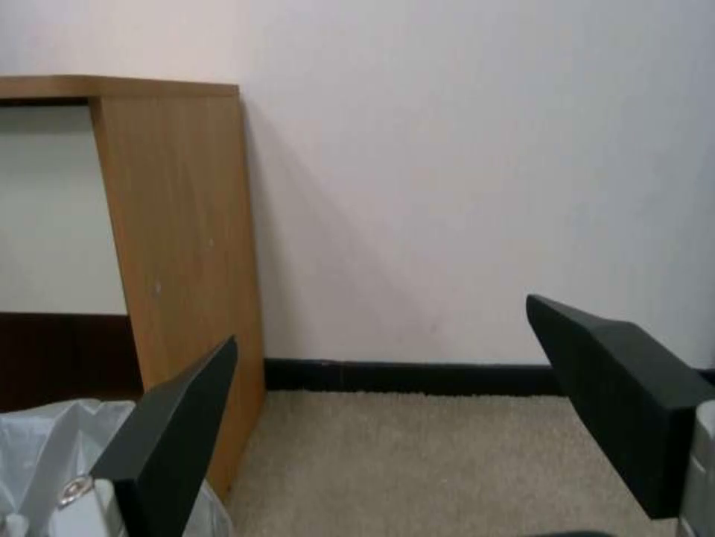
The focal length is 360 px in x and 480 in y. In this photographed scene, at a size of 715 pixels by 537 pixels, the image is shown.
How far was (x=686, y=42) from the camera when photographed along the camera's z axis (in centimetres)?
53.4

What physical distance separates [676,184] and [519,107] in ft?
0.914

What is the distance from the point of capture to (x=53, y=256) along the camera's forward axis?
34.2 cm

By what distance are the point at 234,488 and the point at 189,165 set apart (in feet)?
1.249

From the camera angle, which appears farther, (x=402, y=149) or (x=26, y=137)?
(x=402, y=149)

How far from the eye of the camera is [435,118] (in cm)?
59.3

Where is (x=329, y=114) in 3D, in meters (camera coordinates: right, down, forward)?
(-0.048, -0.198, 0.605)

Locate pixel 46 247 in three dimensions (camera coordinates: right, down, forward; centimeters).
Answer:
(-29.5, -1.8, 33.9)

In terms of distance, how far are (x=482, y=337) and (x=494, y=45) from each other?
38.0 cm

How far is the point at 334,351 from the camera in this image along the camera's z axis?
28.40 inches

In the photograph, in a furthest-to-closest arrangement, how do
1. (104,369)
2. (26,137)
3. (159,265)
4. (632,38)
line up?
1. (104,369)
2. (632,38)
3. (159,265)
4. (26,137)

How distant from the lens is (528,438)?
0.636 m

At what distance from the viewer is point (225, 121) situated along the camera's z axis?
1.790ft

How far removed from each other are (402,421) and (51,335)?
671 mm

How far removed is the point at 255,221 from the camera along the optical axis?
66.3 cm

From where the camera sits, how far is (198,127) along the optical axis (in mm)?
468

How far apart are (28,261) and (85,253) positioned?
0.185 ft

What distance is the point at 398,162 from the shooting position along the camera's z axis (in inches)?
24.24

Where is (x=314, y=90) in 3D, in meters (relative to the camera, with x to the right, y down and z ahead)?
(-0.072, -0.225, 0.597)

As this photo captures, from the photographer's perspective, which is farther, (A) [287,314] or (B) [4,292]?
(A) [287,314]

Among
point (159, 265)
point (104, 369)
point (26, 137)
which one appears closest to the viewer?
point (26, 137)

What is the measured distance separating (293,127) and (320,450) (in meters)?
0.420

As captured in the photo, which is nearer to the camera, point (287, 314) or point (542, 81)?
point (542, 81)
